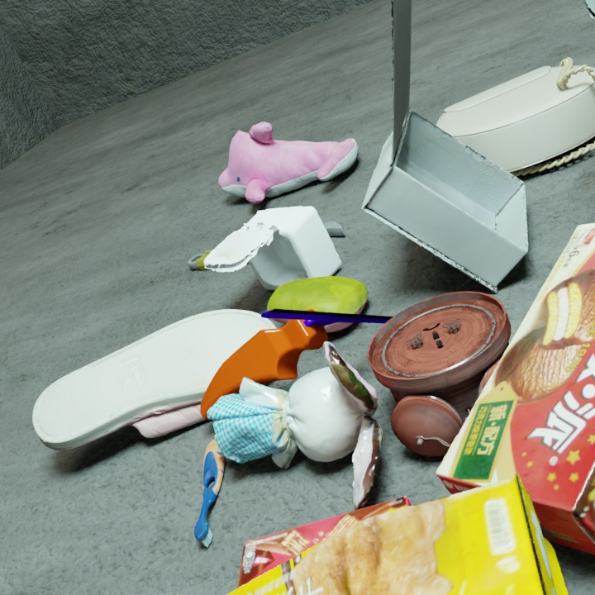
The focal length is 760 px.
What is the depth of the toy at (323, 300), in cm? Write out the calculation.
Opposite edges: (283, 283), (361, 312)
True size ≈ 9.1 cm
Apparent size = √((361 − 283)² + (312 − 283)²) = 83 px
Distance = focal length × true size ÷ apparent size = 760 × 9.1 ÷ 83 = 83.3 cm
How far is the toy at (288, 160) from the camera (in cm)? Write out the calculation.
Opposite edges: (230, 143), (352, 166)
True size ≈ 20.6 cm
Apparent size = √((352 − 230)² + (166 − 143)²) = 124 px
Distance = focal length × true size ÷ apparent size = 760 × 20.6 ÷ 124 = 126.3 cm
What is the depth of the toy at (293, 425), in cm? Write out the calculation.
Opposite edges: (211, 424), (379, 424)
True size ≈ 14.4 cm
Apparent size = 379 − 211 = 168 px
Distance = focal length × true size ÷ apparent size = 760 × 14.4 ÷ 168 = 65.1 cm
